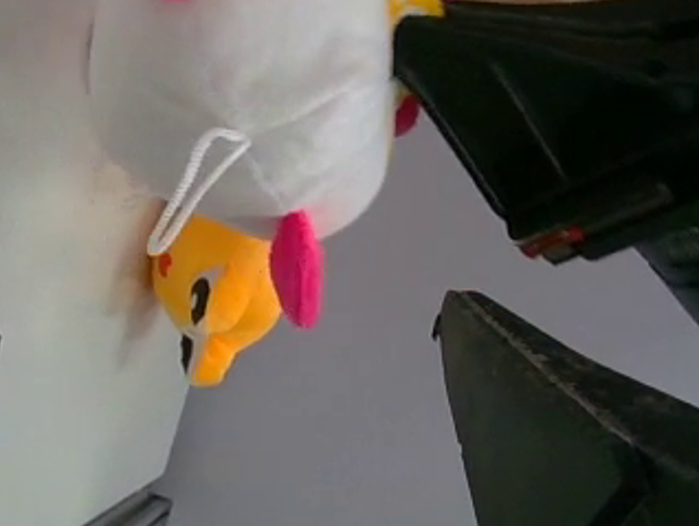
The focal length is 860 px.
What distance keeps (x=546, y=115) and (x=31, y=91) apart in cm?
19.3

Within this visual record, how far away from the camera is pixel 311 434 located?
2.774 feet

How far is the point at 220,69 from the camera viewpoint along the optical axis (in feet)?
0.624

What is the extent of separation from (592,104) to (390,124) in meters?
0.064

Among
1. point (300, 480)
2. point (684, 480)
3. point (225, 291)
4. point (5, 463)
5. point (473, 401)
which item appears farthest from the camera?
point (300, 480)

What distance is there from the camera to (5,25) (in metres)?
0.289

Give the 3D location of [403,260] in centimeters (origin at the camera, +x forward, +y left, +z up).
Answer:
(85.3, -5.0, 0.3)

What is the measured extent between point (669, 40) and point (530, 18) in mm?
43

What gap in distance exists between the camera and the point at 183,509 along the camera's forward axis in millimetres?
846

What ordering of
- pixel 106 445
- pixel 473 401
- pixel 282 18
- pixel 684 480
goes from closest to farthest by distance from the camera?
pixel 684 480, pixel 473 401, pixel 282 18, pixel 106 445

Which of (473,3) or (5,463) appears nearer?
(473,3)

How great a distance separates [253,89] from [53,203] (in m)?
0.213

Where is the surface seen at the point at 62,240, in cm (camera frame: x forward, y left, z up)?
(39.6, 13.6, 1.0)

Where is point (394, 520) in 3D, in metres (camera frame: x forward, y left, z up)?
(0.837, -0.040, -0.242)

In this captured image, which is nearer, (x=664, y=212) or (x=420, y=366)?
(x=664, y=212)

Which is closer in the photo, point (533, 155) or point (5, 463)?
point (533, 155)

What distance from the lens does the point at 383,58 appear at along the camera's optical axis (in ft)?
0.708

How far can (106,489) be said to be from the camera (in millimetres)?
606

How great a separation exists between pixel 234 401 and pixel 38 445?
1.338ft

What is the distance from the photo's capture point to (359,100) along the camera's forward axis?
21.1 cm

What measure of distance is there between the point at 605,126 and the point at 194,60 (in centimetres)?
13.6

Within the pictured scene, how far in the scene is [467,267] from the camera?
0.851 m

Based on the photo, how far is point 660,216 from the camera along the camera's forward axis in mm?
275
